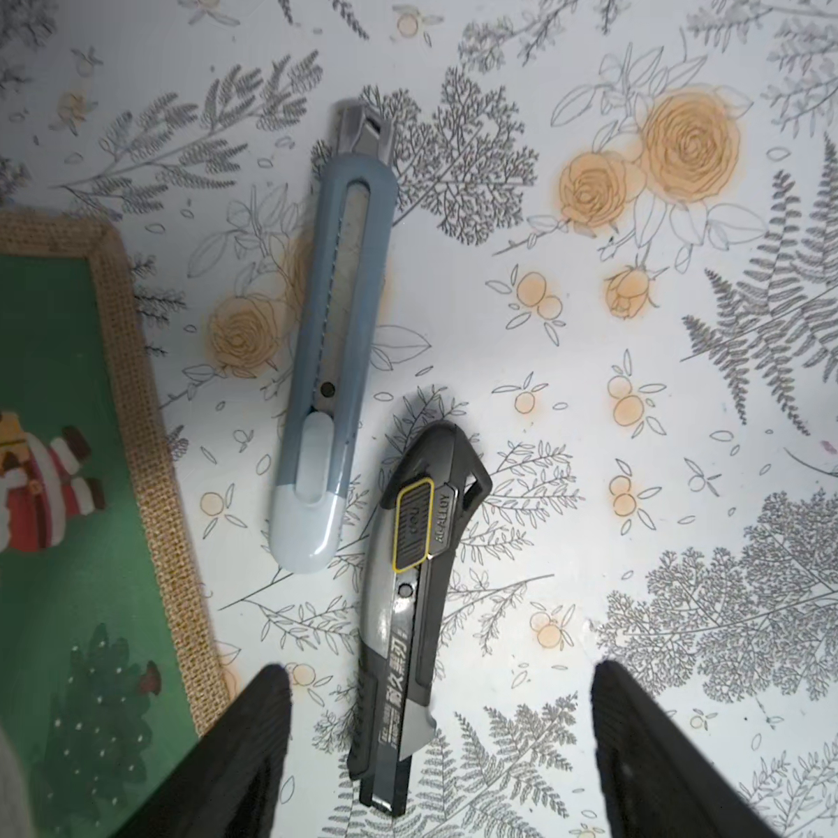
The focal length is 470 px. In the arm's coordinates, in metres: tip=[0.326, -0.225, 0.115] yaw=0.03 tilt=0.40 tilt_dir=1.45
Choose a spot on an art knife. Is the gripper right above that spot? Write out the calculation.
Art knife: at (359, 190)
Spot straight below the gripper: (420, 546)
Offset right in the picture ≈ -0.022 m
Offset up in the picture ≈ 0.123 m
Picture right, in the arm's axes = (cos(yaw), sin(yaw)) = (cos(0.03), sin(0.03)) = (1.000, 0.030)
Picture up, in the arm's axes = (-sin(yaw), cos(yaw)) = (-0.030, 1.000)
Move = offset right · picture right + offset up · picture up = -0.022 · (1.000, 0.030) + 0.123 · (-0.030, 1.000) = (-0.026, 0.122) m
New position = tip + move = (0.326, -0.225) + (-0.026, 0.122) = (0.300, -0.103) m
Distance to move = √((-0.026)² + 0.122²) = 0.125 m
Lined up (within 0.02 m)? 0.125 ≥ 0.02, so no
